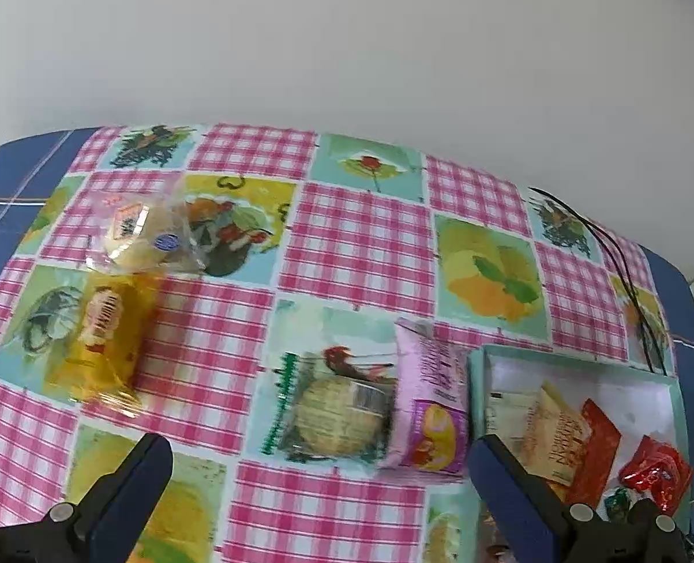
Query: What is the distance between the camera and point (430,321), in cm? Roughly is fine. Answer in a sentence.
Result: Relative to the camera, point (430,321) sits at a depth of 27 centimetres.
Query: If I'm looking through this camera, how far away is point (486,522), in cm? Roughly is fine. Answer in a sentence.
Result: From the lens, point (486,522) is about 18 centimetres away.
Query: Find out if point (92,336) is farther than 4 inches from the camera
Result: Yes.
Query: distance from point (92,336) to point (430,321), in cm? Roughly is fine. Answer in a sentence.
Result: Point (92,336) and point (430,321) are 23 centimetres apart.
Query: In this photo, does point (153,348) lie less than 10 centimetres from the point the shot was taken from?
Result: No.
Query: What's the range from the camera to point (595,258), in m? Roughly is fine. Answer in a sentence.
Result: Looking through the camera, point (595,258) is about 0.35 metres away.
